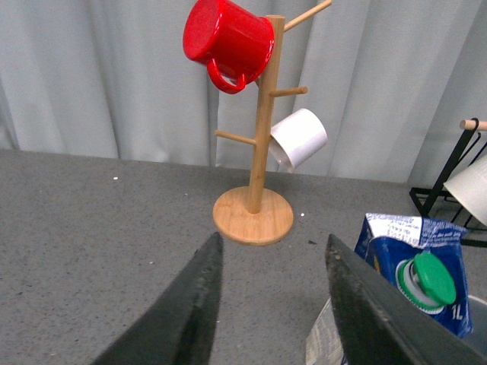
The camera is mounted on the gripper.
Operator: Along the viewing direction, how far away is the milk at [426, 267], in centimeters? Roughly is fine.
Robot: roughly 17 centimeters
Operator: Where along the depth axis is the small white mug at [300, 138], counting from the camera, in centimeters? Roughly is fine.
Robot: roughly 40 centimeters
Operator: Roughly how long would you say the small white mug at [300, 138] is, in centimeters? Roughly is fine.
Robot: roughly 9 centimeters
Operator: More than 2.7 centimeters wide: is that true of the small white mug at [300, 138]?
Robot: yes
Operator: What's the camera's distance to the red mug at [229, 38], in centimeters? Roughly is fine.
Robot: roughly 28 centimeters
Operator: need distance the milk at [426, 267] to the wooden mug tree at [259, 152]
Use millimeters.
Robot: roughly 271 millimeters
